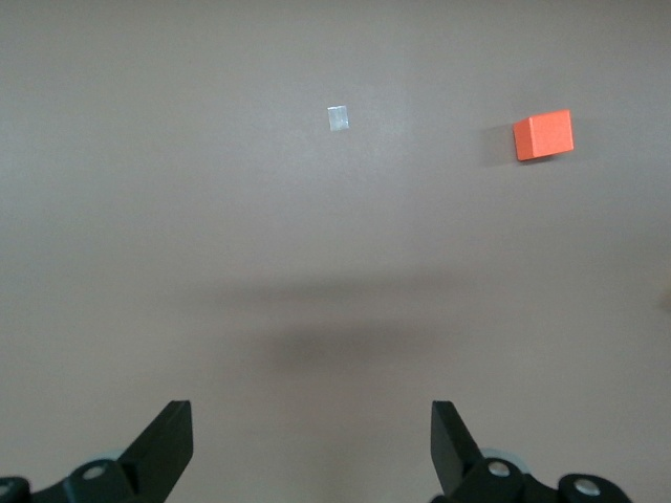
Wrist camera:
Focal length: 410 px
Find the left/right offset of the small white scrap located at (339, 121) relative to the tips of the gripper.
Roughly 1.0 centimeters right for the small white scrap located at (339, 121).
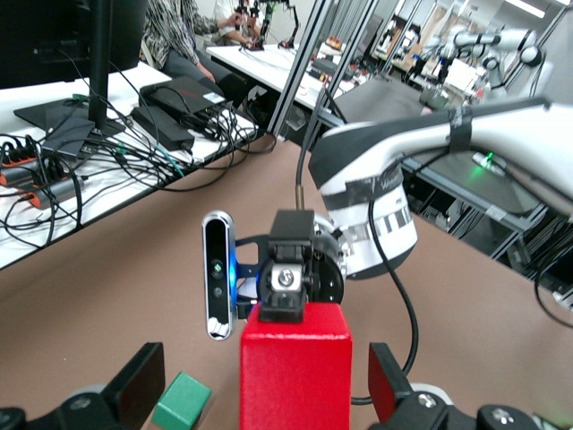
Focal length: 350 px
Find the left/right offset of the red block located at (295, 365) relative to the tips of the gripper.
Roughly 1.4 centimeters right for the red block located at (295, 365).
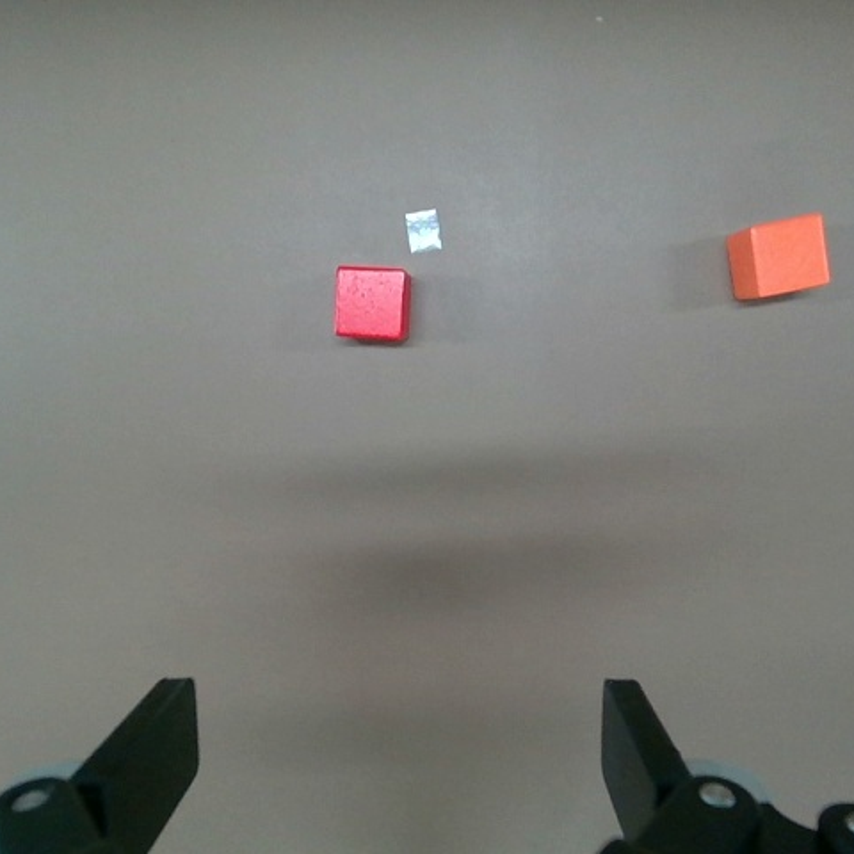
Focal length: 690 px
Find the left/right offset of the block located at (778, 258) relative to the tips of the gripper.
Roughly 24.2 centimeters right for the block located at (778, 258).
